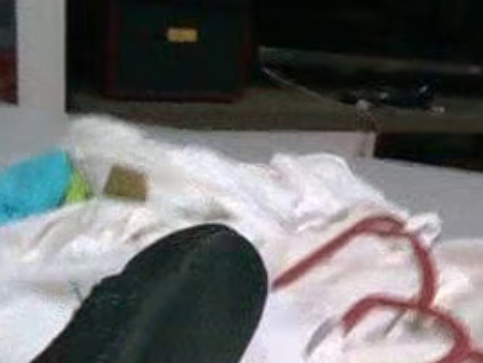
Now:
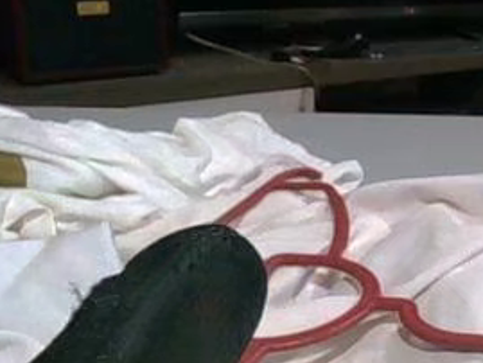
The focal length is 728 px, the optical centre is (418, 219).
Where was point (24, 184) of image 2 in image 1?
[144, 200]
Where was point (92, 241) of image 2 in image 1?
hidden
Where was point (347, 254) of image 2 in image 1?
[435, 303]
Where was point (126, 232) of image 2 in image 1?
hidden
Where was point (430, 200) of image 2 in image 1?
out of view
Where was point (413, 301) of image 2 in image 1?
out of view
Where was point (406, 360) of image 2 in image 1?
out of view
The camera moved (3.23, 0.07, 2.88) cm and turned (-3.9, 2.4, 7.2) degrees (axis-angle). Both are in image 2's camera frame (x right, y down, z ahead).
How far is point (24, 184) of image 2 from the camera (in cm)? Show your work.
In image 1: (144, 200)
Lens distortion: small
With the camera's turn undone = (144, 200) rotated by (3.9, -2.4, -7.2) degrees = (105, 187)
Shift in x = 105 - 24 = 81 px
Pixels from centre = 105 - 418 = -313 px
Depth = (focal length × move right - pixels from centre × move ahead) / shift = (728 × 3.23 - (-313) × 2.88) / 81 = (2351.44 - (-901.44)) / 81 = 3252.88 / 81 = 40.2 cm
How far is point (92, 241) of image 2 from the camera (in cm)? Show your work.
In image 1: hidden, so can't triangulate
Depth ≈ 23.7 cm
